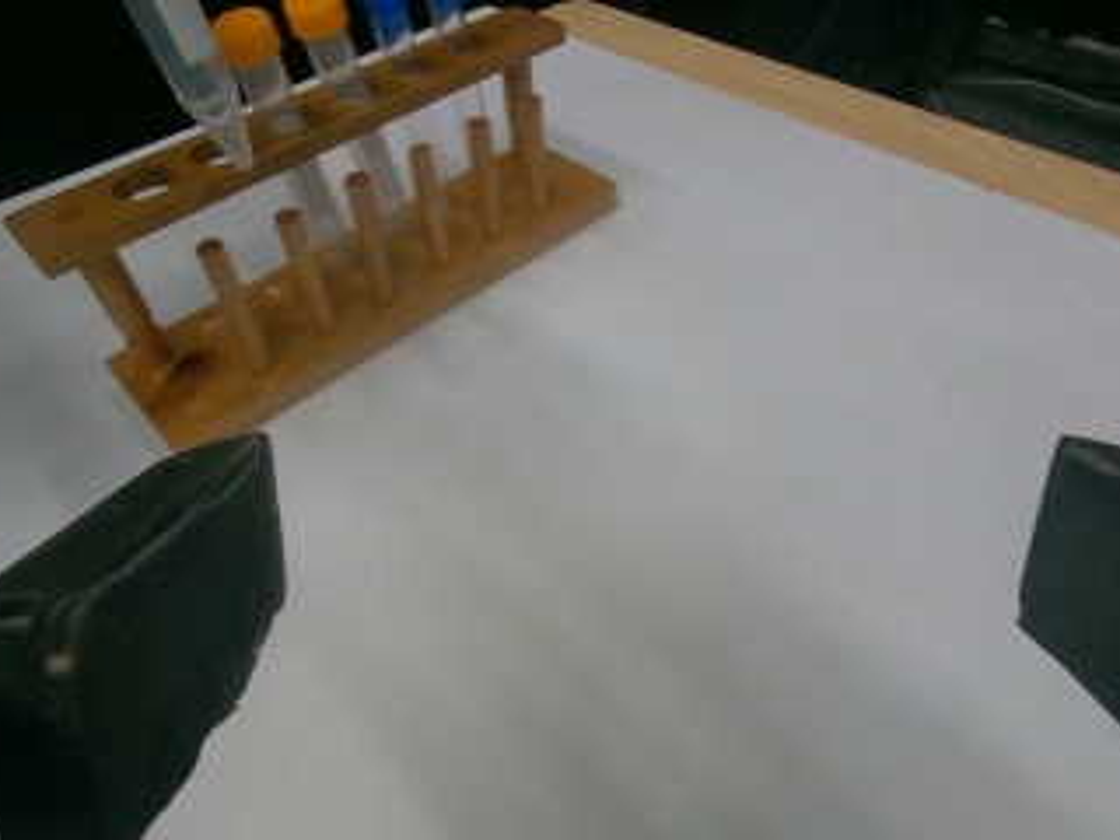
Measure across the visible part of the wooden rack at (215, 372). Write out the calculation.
Real size ~ 20.0 cm
Opposite edges: (115, 327), (544, 146)
Size in the image = sqrt((544 - 115)**2 + (327 - 146)**2) = 466 px
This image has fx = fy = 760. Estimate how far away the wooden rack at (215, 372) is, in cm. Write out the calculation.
Distance = focal length * real size / size in the image = 760 * 20.0 / 466 = 32.6 cm
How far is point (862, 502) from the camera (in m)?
0.268
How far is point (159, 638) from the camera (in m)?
0.064
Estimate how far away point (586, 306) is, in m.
0.346
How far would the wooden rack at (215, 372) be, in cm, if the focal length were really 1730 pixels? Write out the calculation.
Distance = focal length * real size / size in the image = 1730 * 20.0 / 466 = 74.2 cm
